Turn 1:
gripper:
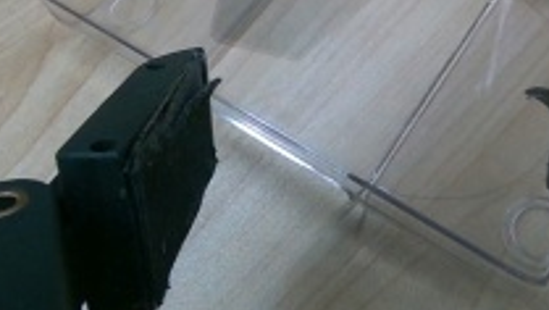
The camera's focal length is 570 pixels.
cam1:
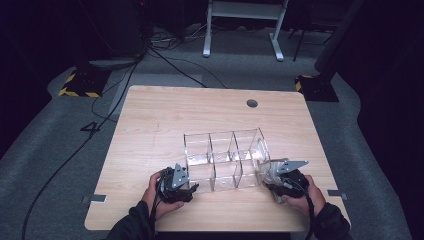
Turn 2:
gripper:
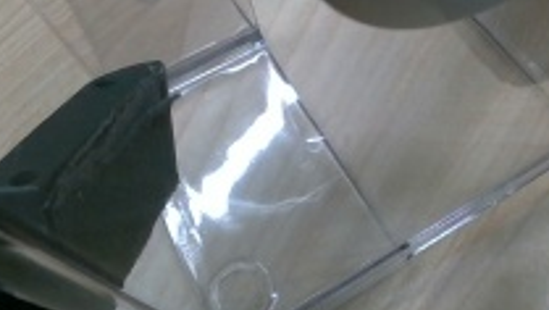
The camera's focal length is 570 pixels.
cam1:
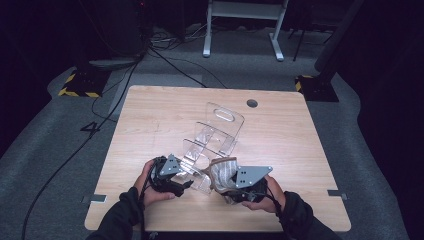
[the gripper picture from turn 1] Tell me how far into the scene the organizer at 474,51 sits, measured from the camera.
From the look of it, the organizer at 474,51 is 13.8cm from the camera.

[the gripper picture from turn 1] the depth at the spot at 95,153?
The spot at 95,153 has a depth from the camera of 7.5cm.

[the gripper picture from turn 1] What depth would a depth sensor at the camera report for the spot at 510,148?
The camera sees the spot at 510,148 at a depth of 12.5cm.

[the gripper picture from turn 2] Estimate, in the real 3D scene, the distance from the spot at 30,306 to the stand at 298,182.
The actual distance between the spot at 30,306 and the stand at 298,182 is close to 8.4cm.

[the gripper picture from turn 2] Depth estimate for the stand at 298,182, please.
From the look of it, the stand at 298,182 is 14.8cm from the camera.

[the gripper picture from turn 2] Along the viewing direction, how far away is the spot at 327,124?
Measured from the camera, the spot at 327,124 is 15.3cm away.

